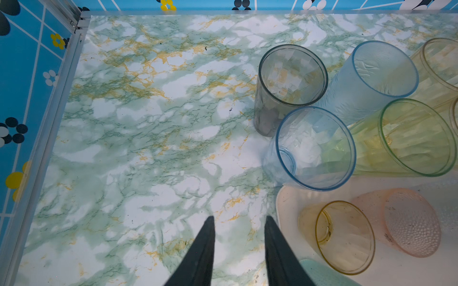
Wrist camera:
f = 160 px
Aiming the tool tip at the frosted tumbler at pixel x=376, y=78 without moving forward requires 21 cm right and 5 cm up.
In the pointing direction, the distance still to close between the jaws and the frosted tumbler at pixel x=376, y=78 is 19 cm.
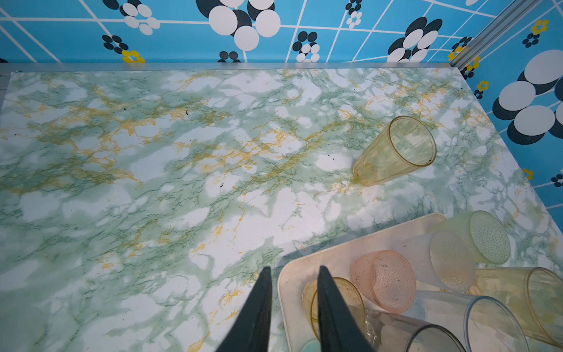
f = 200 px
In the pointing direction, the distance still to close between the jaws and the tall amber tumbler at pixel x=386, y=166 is 22 cm.
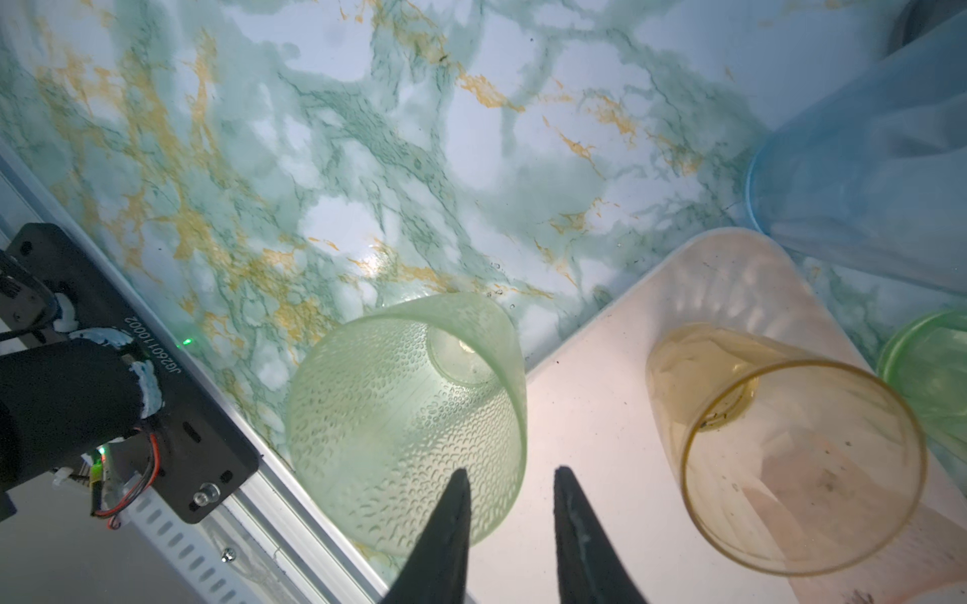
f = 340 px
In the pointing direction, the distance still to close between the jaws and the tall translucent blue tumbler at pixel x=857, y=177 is 4 cm.
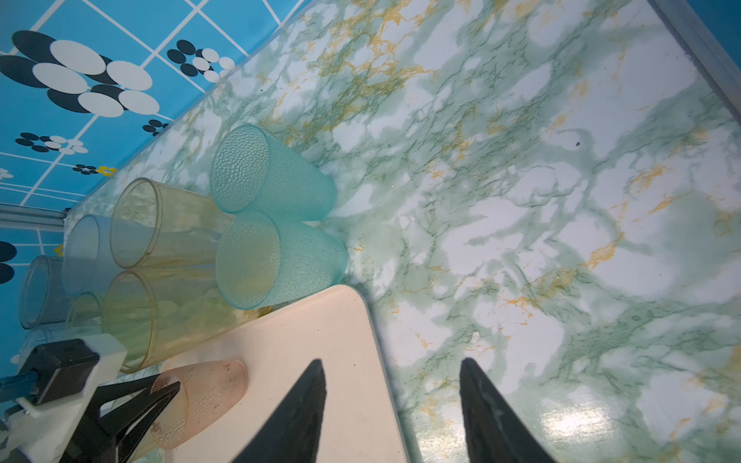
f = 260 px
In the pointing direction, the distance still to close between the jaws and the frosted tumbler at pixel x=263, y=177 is 16 cm.
